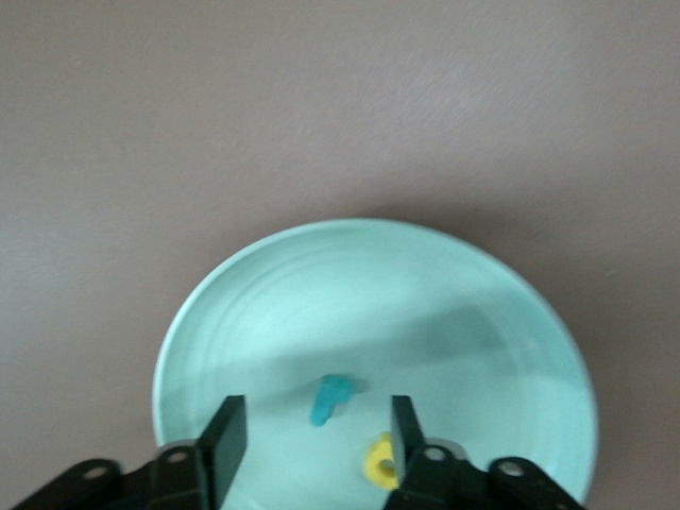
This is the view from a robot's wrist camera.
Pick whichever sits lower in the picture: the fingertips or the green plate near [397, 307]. the fingertips
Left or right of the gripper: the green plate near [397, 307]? right
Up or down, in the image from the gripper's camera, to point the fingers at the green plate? up
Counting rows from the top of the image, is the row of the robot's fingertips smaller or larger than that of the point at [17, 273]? larger
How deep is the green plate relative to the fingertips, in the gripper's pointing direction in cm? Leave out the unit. 2.6
